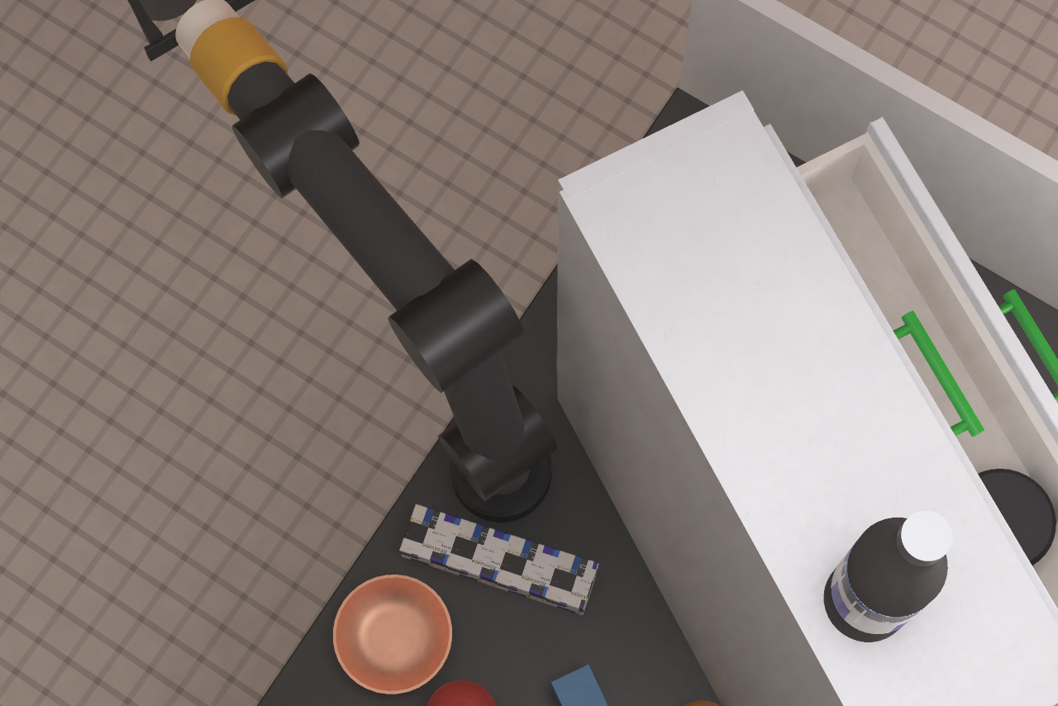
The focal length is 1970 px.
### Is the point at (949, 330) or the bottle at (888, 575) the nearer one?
Between the point at (949, 330) and the bottle at (888, 575), the one closer to the camera is the bottle at (888, 575).

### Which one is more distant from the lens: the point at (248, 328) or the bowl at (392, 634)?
Out of the point at (248, 328) and the bowl at (392, 634), the one further from the camera is the point at (248, 328).

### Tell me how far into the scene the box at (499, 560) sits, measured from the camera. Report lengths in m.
The box at (499, 560) sits 1.95 m from the camera.

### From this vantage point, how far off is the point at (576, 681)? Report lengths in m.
From the lens, the point at (576, 681) is about 1.91 m away.

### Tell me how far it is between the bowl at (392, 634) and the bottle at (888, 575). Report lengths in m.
The bottle at (888, 575) lies at a distance from the bowl at (392, 634) of about 0.85 m.

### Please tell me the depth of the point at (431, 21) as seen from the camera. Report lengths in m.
From the viewpoint of this photo, the point at (431, 21) is 2.93 m away.

